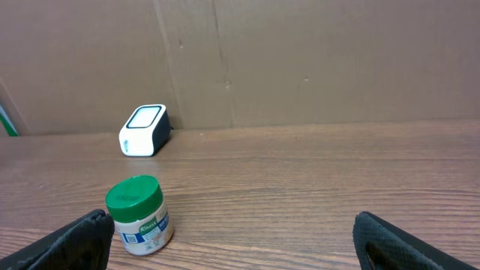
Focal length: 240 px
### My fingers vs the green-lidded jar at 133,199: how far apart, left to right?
12.6 cm to the left

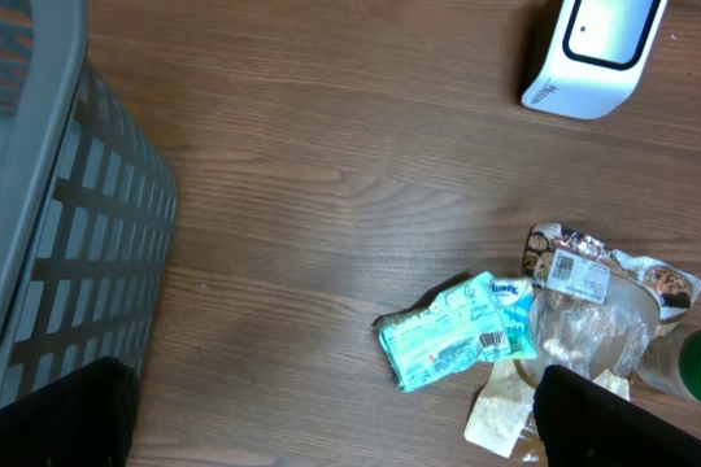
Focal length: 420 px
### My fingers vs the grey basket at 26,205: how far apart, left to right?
10.5 cm to the left

